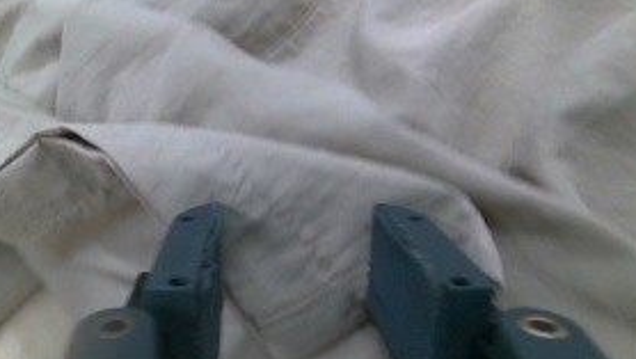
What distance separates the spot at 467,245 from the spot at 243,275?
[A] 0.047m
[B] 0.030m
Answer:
A
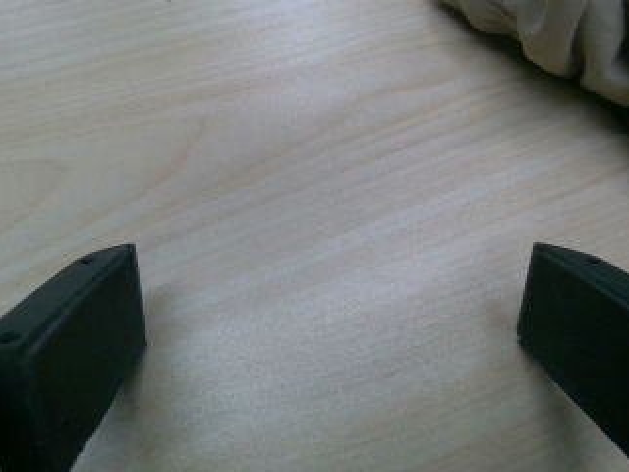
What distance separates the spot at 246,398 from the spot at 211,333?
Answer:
0.017m
